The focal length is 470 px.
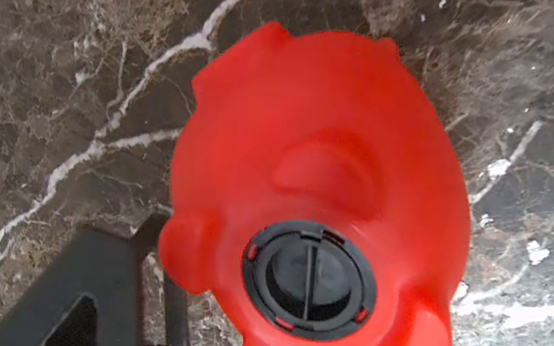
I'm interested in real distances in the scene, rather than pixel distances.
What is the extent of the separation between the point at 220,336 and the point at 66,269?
186 millimetres

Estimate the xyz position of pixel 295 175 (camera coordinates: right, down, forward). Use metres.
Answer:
(0.005, 0.001, 0.128)

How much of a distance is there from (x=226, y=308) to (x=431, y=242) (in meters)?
0.073

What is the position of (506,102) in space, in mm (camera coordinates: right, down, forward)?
(98, -27, 197)

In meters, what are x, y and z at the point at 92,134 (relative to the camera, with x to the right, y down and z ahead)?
(-0.113, -0.020, 0.300)

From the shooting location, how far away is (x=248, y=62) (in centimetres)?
15.8

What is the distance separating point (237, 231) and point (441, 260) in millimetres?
64

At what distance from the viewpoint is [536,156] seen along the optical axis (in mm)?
195

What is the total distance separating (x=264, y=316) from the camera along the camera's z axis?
6.10 inches

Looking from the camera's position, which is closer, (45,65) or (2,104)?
(45,65)

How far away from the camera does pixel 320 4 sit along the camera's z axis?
225 mm

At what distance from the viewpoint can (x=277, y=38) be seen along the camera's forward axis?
6.34 inches

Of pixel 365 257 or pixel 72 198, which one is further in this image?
pixel 72 198

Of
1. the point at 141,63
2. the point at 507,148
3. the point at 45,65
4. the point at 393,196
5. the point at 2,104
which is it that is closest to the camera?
the point at 393,196

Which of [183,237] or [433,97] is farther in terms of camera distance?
[433,97]

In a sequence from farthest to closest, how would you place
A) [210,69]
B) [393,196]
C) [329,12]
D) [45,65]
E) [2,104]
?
[2,104] → [45,65] → [329,12] → [210,69] → [393,196]

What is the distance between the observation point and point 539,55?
0.189 meters

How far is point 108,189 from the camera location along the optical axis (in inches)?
11.96

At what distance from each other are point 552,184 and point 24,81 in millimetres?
310

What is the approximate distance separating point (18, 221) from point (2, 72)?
9.7cm

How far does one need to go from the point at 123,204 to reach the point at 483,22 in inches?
8.81

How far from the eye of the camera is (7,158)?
13.32 inches

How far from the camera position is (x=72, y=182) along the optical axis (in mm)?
316
